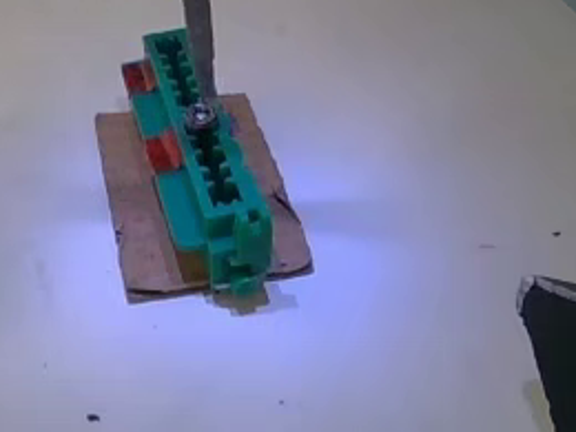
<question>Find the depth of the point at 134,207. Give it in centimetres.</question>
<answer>13.9 centimetres</answer>
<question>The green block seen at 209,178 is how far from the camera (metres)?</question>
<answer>0.128 metres</answer>
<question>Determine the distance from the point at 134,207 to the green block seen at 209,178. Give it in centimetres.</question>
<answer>1.8 centimetres</answer>
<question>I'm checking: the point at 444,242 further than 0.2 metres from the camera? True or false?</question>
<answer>false</answer>
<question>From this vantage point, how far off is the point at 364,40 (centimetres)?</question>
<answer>17.5 centimetres</answer>
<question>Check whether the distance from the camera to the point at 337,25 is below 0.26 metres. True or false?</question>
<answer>true</answer>
